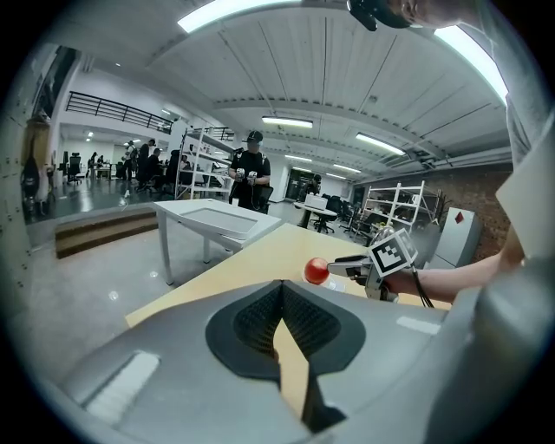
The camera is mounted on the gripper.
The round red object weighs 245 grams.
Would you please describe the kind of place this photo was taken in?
It was taken in a large, open indoor workspace with desks, shelves and people in the background.
How far from the camera would you say pixel x=215, y=110 is? Answer in meters. Digits only.
2.66
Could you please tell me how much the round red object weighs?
The round red object weighs 245 grams.
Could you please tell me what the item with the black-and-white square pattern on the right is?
It is a square fiducial marker attached to a hand-held gripper.
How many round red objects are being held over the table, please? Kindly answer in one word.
One
Which sits further from the lens, pixel x=374, y=146 or the spot at x=317, y=270?
pixel x=374, y=146
Let me know the depth of pixel x=369, y=221. Answer in meters. Digits only.
3.36
